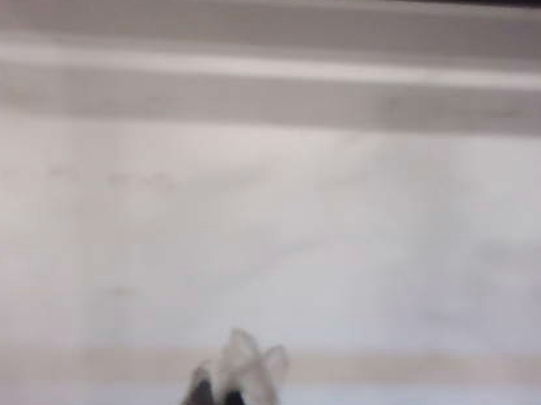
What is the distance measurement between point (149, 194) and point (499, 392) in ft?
1.469

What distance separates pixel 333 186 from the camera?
50.9cm

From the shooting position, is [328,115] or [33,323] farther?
[33,323]

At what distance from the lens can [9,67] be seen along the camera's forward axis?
43.1 cm

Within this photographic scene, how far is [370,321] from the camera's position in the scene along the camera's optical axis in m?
0.596

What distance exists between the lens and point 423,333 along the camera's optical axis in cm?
61.2

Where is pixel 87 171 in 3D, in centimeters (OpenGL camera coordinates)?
(-14.7, 2.5, -47.7)

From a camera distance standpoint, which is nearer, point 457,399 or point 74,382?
point 74,382

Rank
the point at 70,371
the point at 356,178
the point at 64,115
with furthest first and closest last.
the point at 70,371
the point at 356,178
the point at 64,115

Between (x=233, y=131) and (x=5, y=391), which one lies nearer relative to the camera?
(x=233, y=131)

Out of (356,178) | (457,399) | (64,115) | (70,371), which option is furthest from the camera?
(457,399)

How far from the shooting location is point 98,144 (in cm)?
46.6

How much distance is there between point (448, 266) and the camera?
57.0cm

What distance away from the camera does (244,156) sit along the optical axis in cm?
48.3

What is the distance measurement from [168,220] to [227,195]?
0.055 metres

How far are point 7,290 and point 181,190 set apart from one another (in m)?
0.180

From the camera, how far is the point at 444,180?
0.519 meters

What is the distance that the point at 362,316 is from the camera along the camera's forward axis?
0.591 metres

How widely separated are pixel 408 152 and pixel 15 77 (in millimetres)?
315

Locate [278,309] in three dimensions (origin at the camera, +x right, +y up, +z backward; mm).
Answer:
(8, -102, -575)

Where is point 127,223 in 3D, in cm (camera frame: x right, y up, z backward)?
(-12.0, -1.7, -50.3)

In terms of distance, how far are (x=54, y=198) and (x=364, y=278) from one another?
287 millimetres

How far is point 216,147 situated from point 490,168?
0.783 feet
